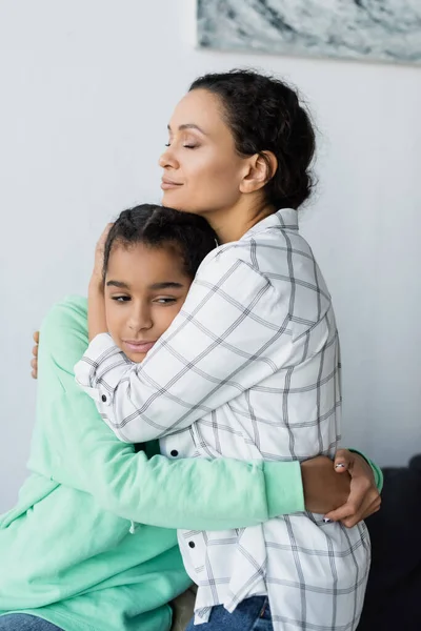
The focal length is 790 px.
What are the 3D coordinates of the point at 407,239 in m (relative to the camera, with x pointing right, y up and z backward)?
(0.58, 0.22, -2.32)

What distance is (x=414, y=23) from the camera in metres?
2.19

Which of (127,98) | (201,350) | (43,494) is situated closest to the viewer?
(201,350)

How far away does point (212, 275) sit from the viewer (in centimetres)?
114

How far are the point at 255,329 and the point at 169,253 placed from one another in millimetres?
273

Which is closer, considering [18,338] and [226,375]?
[226,375]

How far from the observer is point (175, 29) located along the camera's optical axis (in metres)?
2.02

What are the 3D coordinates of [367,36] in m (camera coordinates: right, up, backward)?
(0.43, 0.76, -2.15)

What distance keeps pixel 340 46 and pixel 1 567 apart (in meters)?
1.58

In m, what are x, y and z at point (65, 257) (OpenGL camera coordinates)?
(-0.38, 0.15, -2.06)

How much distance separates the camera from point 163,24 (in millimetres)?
2006

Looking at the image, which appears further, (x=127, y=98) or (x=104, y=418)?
(x=127, y=98)

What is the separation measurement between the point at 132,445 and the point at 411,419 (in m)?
1.42

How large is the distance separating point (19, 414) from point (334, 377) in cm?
115

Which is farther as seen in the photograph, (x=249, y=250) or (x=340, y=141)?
(x=340, y=141)

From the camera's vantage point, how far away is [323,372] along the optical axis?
3.94 ft

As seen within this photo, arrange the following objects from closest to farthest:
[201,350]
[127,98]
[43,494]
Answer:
[201,350]
[43,494]
[127,98]

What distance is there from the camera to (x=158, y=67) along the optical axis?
6.64 ft

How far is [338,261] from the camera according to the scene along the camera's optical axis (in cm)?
226

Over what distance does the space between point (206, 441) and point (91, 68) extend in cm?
116

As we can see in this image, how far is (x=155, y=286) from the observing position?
1.30 metres

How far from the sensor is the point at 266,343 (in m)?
1.12

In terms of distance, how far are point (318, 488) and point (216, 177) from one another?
1.73ft
